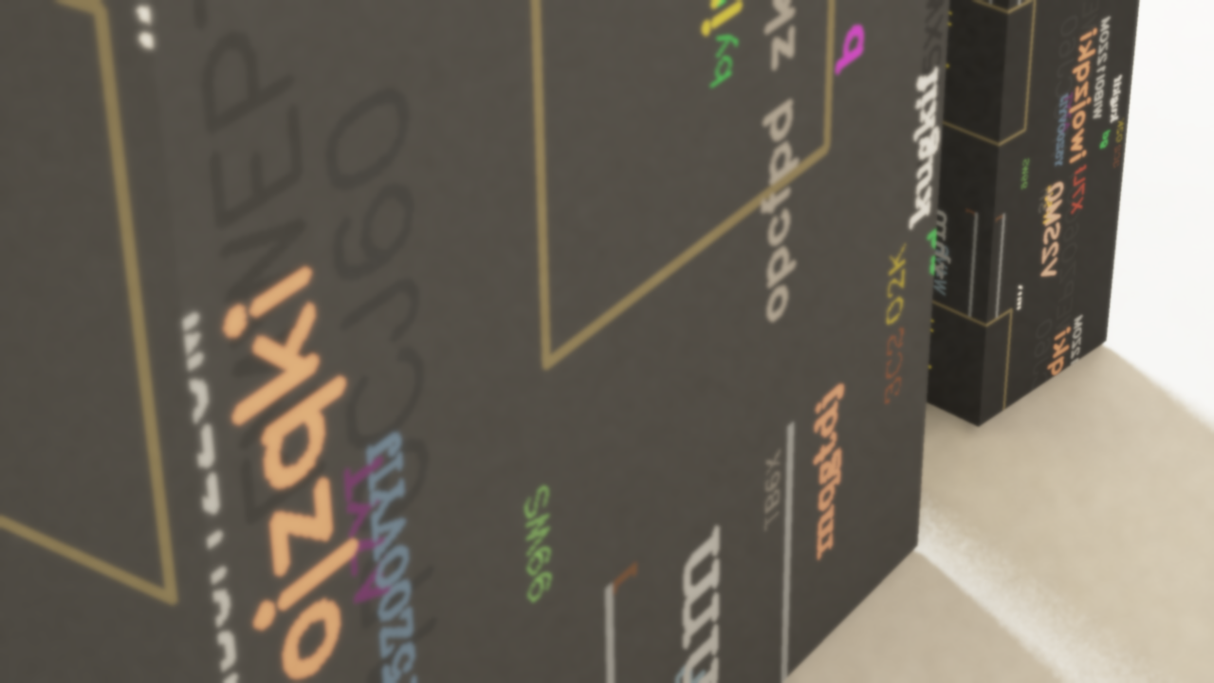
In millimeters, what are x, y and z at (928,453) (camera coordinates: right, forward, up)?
(55, 478, -19)

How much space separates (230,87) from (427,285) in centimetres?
4.6

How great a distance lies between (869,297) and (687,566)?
52mm

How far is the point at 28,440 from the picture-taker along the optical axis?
30.1 cm

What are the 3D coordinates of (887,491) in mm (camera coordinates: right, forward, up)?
(44, 437, -24)

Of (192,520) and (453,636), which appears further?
(453,636)

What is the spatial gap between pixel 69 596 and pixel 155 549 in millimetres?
19

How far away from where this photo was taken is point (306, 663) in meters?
0.31

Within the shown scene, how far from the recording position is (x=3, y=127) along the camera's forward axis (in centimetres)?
27.9

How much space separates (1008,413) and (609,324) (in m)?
0.16

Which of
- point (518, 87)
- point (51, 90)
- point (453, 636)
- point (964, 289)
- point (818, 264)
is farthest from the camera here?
point (964, 289)

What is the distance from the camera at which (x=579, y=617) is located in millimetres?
364

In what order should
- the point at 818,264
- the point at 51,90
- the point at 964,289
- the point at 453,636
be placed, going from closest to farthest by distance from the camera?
1. the point at 51,90
2. the point at 453,636
3. the point at 818,264
4. the point at 964,289

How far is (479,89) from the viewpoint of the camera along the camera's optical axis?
30.8cm

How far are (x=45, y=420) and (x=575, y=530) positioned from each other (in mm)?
82

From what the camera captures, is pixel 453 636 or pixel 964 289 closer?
pixel 453 636

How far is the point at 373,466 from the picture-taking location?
12.30 inches

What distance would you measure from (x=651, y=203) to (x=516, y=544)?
0.150ft

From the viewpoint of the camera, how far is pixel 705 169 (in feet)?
1.17

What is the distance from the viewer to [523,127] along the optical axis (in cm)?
31.7

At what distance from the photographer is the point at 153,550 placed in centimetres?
29.7

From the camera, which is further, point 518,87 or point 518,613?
point 518,613

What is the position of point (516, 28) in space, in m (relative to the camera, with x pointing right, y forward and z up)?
(-0.010, 0.310, 0.035)
